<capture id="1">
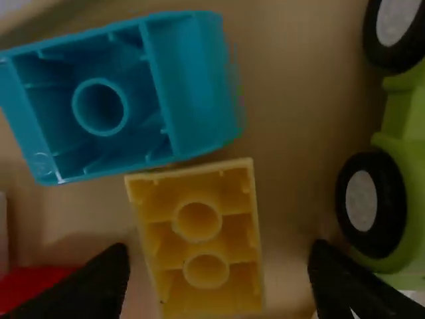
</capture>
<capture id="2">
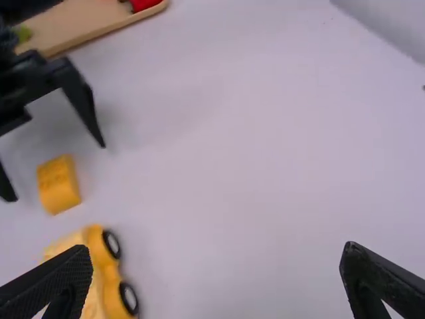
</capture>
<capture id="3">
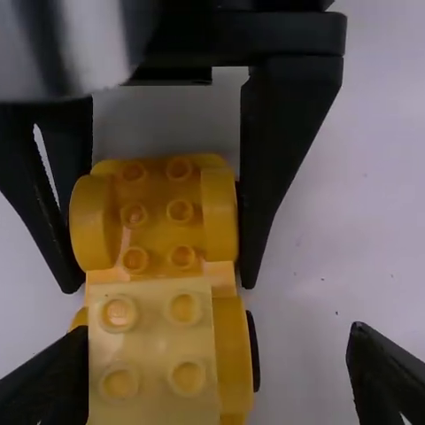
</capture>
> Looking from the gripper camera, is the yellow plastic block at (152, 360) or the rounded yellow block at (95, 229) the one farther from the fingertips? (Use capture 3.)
The rounded yellow block.
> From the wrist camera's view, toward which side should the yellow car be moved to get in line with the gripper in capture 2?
Right.
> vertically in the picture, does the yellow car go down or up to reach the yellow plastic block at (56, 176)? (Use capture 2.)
Up.
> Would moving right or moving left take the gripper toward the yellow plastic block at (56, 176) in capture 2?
Left.
